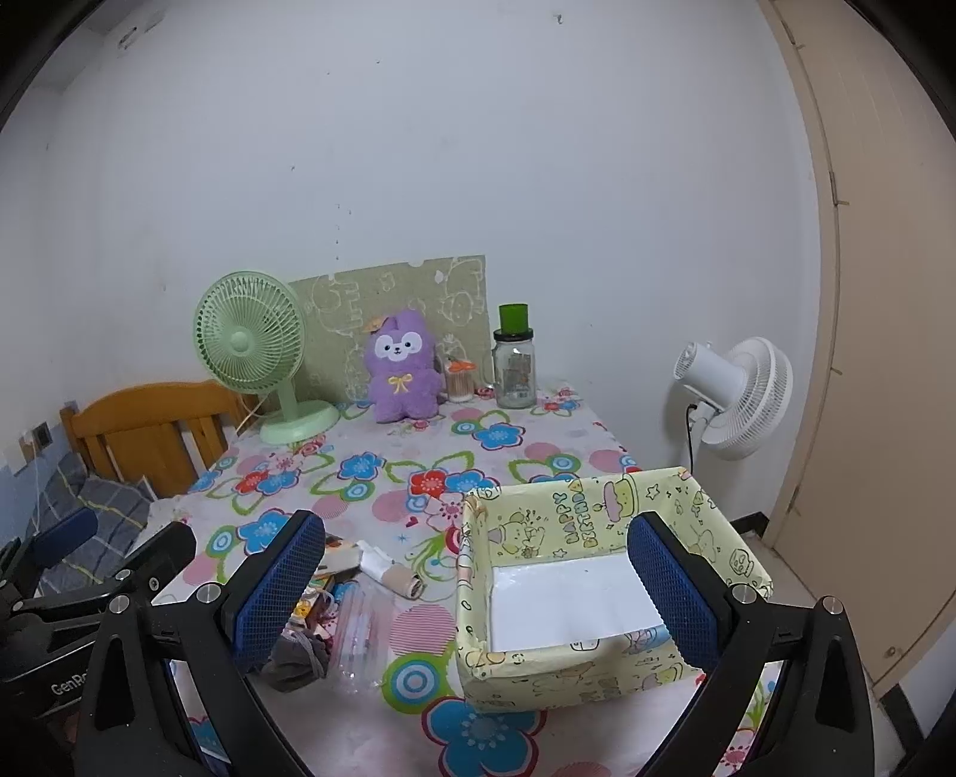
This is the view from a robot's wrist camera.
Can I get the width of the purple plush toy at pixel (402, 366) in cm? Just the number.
12.9

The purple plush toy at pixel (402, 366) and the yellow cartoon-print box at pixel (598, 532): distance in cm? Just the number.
47.2

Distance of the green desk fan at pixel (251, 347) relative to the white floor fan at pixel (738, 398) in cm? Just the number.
93.5

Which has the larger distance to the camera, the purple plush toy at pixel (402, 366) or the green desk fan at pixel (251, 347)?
purple plush toy

